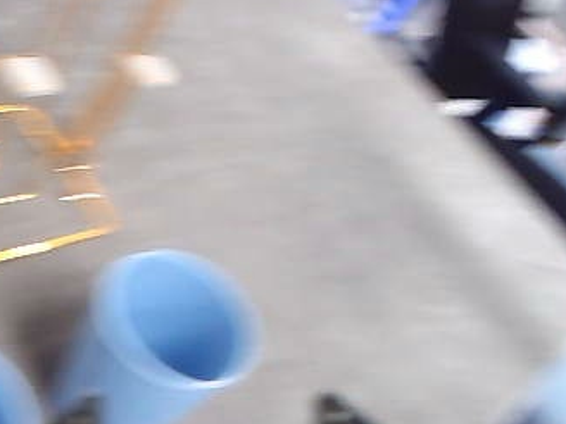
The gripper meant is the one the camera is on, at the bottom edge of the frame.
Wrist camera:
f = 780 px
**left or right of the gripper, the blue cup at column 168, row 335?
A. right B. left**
B. left

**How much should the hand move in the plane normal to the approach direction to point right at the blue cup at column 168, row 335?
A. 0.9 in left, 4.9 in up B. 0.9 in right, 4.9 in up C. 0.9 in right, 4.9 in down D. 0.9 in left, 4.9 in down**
D. 0.9 in left, 4.9 in down

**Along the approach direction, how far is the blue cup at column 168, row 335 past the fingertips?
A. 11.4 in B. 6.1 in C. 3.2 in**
A. 11.4 in

